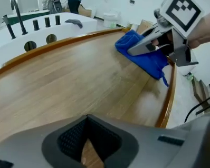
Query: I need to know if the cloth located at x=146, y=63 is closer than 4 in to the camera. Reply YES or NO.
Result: NO.
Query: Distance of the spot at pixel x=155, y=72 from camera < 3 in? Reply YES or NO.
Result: NO.
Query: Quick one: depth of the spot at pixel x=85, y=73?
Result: 6.1 in.
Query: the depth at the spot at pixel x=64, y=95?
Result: 4.7 in.
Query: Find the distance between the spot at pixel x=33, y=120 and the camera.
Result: 3.3 in.
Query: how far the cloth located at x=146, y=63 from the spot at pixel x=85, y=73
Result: 6.2 in.
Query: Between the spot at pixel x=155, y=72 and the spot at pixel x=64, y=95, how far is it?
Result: 8.6 in.
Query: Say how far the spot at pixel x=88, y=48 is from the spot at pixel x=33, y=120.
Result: 8.0 in.
